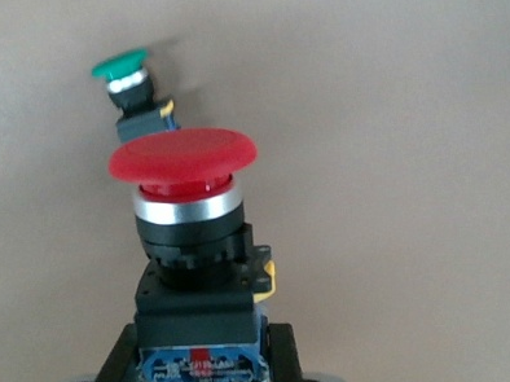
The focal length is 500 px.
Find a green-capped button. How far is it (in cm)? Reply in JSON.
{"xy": [126, 64], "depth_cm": 31.5}
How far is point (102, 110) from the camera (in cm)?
35.3
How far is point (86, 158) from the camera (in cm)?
36.7
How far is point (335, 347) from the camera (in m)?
0.412
